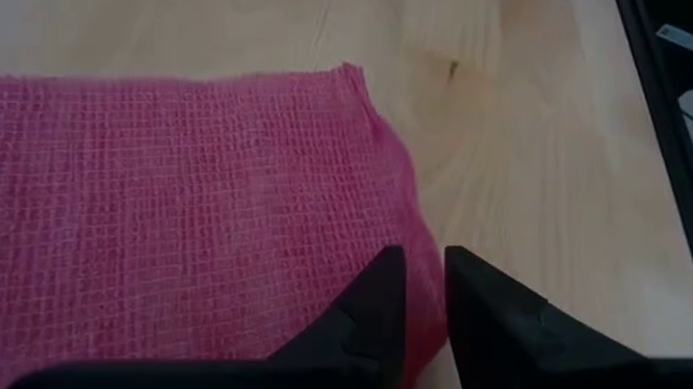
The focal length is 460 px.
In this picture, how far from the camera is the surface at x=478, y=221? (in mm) 133 mm
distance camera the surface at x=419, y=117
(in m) 0.148 m
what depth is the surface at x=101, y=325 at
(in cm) 9.2 cm
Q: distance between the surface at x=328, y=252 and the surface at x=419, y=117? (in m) 0.062 m
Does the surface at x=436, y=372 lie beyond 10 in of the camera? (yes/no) no
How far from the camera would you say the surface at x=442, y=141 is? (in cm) 14.6 cm
